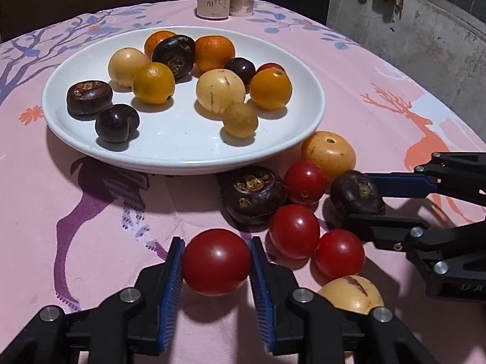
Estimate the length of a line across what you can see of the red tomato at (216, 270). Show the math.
Physical size ≈ 2.9 cm
Opposite edges: (216, 228), (216, 296)
Size in the image = 296 - 228 = 68 px
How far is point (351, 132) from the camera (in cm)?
23.8
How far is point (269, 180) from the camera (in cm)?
16.1
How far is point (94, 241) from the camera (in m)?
0.145
